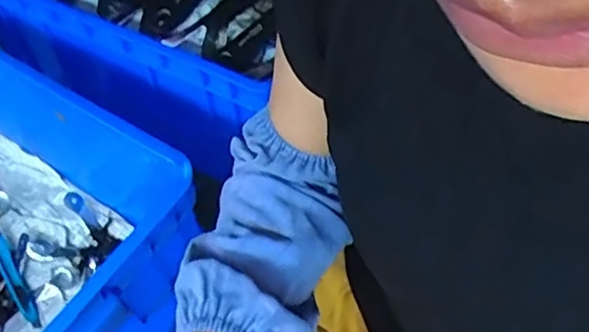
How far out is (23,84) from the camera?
867 millimetres

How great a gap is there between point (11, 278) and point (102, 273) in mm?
273

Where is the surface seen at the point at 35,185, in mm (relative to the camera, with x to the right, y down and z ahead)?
(-325, 24, 763)

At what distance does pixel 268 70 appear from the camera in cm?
69.9

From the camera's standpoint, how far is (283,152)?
43.2 centimetres

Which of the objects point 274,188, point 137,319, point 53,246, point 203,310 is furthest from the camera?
point 53,246

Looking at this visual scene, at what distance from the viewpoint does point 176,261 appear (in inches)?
21.35

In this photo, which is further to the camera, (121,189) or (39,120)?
(39,120)

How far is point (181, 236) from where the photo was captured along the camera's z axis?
1.740ft

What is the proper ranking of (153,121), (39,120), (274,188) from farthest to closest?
(153,121) → (39,120) → (274,188)

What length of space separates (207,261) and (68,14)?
483 mm

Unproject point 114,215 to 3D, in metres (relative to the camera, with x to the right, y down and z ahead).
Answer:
(-0.208, 0.057, 0.707)

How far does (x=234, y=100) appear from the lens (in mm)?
634

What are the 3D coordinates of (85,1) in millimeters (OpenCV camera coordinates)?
(-253, -199, 743)

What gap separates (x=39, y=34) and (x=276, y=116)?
1.604 feet

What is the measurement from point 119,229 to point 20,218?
0.129m

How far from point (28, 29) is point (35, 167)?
0.179m

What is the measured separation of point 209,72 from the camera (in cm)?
63.0

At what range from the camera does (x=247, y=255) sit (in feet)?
1.270

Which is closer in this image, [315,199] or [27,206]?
[315,199]

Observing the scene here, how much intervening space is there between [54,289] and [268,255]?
0.387 meters

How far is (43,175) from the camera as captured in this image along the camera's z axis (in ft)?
2.514

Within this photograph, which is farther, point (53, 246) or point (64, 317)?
point (53, 246)
